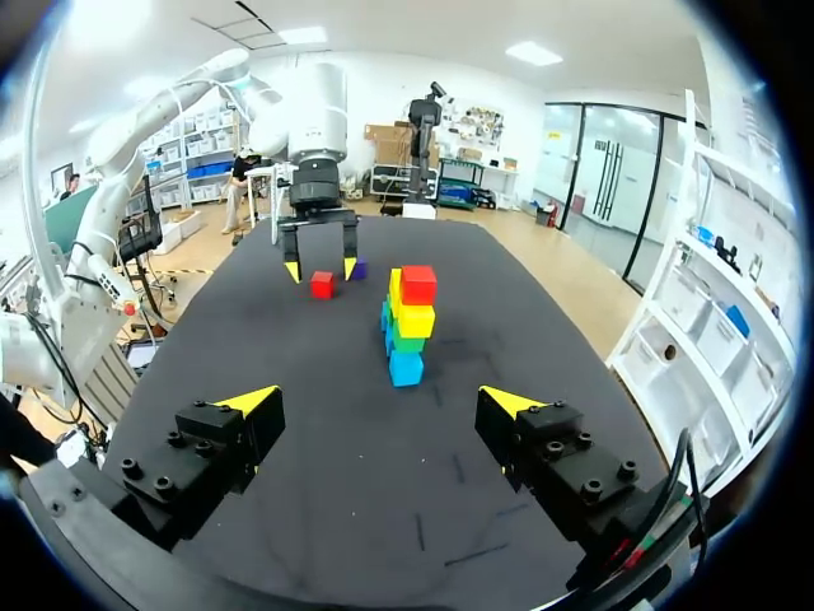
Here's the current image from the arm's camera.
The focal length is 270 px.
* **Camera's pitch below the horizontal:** 35°
